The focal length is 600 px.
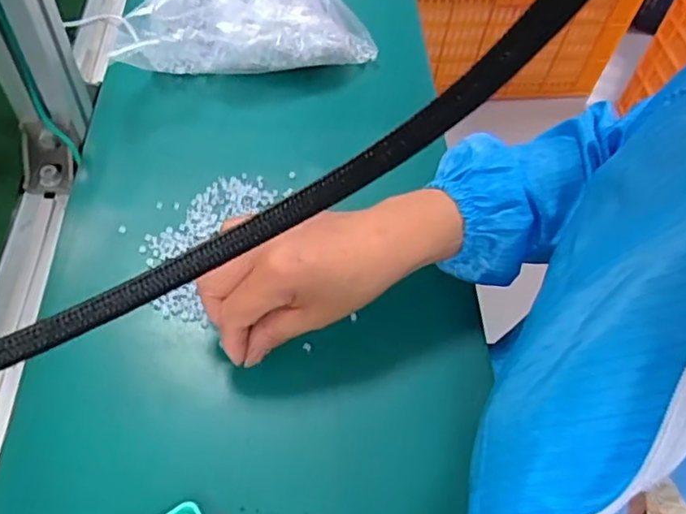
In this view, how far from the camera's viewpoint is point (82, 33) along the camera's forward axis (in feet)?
1.89

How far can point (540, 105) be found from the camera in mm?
1647

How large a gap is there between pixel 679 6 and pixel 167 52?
126.4 centimetres

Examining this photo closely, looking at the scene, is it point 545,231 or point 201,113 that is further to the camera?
point 201,113

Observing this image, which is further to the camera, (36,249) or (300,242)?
(36,249)

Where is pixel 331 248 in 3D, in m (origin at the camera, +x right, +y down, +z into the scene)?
(-0.007, -0.006, 0.356)

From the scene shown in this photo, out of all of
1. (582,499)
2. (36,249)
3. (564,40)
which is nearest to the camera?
(582,499)

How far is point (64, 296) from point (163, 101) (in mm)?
186

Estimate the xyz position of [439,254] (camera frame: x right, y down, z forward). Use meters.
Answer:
(0.060, -0.002, 0.377)

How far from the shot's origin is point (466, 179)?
391 millimetres

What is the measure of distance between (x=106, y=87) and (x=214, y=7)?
12.3cm

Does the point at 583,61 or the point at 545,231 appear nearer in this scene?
the point at 545,231

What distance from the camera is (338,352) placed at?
1.345ft

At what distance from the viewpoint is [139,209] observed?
45.3cm

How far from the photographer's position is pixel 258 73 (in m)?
0.54

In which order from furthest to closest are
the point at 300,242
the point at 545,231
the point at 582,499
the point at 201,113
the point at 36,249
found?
the point at 201,113
the point at 36,249
the point at 545,231
the point at 300,242
the point at 582,499

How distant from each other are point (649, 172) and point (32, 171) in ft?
1.40

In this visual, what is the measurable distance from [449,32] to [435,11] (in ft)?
0.28

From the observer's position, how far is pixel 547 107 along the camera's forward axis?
5.415ft

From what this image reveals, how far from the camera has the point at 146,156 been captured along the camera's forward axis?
1.559 feet

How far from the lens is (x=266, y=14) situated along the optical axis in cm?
49.7

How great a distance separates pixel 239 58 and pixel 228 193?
139mm

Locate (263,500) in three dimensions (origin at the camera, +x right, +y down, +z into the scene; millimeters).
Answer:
(-45, 138, 358)
